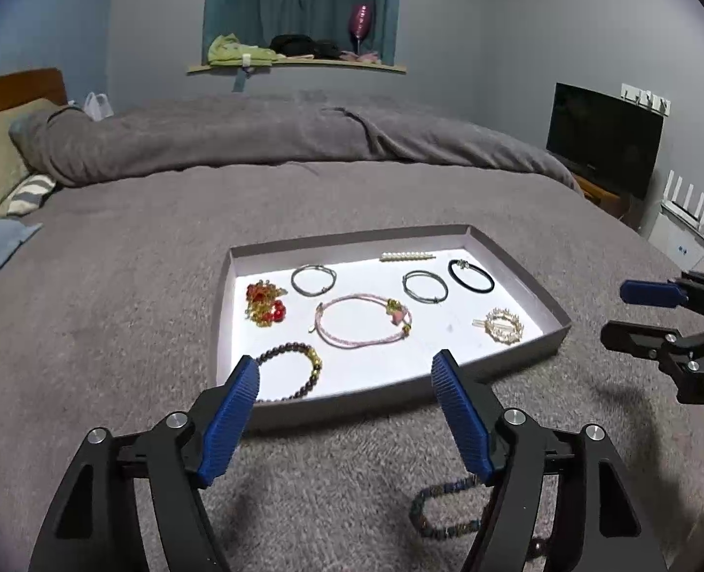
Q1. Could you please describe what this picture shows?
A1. A robot gripper with blue finger pads is facing a shallow tray of bracelets, hair clips and other small accessories, with a beaded bracelet lying outside it.

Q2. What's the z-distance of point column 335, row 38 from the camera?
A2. Somewhere near 204.8 centimeters.

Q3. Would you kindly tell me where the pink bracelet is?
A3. The pink bracelet is in the shallow grey tray, among the other accessories.

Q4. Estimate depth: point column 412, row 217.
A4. The camera is 44.0 centimeters from point column 412, row 217.

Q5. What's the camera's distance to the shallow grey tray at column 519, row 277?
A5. The depth is 29.0 centimeters.

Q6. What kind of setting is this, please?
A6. A bedroom, on a bed with a grey cover.

